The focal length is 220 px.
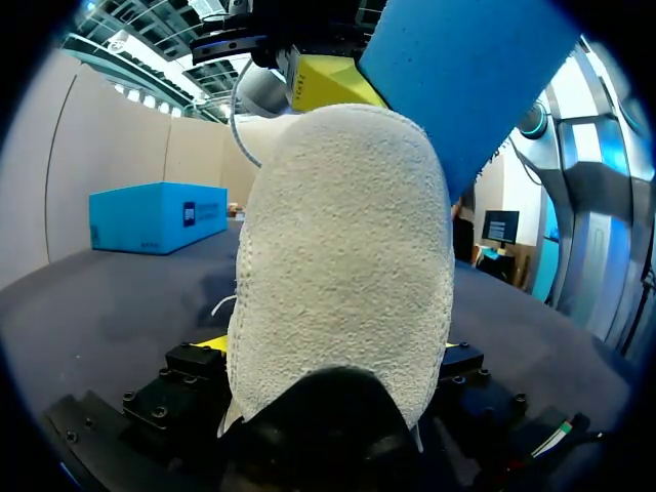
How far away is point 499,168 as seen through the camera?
83.15 inches

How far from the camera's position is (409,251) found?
0.051 m

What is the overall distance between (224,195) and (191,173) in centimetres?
199.2

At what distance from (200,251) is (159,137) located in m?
2.249

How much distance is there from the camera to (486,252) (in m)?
1.881

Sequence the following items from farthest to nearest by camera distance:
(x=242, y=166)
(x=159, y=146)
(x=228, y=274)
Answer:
1. (x=242, y=166)
2. (x=159, y=146)
3. (x=228, y=274)

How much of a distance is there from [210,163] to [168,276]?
254.5 centimetres

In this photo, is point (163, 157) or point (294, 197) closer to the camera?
point (294, 197)

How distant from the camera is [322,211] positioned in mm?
51

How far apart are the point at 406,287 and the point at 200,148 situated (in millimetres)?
2766

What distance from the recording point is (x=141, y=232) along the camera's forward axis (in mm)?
317

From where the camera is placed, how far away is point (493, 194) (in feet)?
7.059

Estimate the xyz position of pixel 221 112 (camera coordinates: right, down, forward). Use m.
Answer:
(-2.925, -3.902, 4.657)

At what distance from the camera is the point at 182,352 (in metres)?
0.063

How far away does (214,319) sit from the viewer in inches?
6.76

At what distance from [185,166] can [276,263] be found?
8.703 feet

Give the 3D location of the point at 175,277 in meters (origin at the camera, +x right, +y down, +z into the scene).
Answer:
(-0.209, 0.036, 0.248)

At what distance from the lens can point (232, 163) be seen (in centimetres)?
234.1

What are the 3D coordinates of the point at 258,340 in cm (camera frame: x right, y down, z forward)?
(-1.8, 2.4, 5.2)

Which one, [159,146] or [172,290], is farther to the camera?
[159,146]

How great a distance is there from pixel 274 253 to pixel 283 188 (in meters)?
0.017

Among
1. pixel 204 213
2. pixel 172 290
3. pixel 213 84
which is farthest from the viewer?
pixel 213 84

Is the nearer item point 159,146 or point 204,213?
point 204,213
